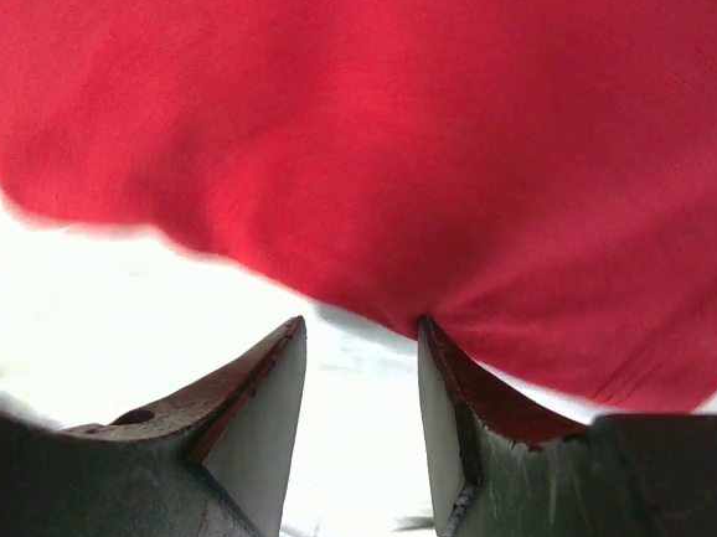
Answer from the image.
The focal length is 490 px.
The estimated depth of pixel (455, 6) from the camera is 8.8 centimeters.
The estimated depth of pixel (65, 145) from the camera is 13.3 centimeters.
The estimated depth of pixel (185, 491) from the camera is 6.1 centimeters.
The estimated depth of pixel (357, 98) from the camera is 10.5 centimeters.
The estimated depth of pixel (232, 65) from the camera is 10.5 centimeters.
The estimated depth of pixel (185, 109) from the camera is 11.4 centimeters.
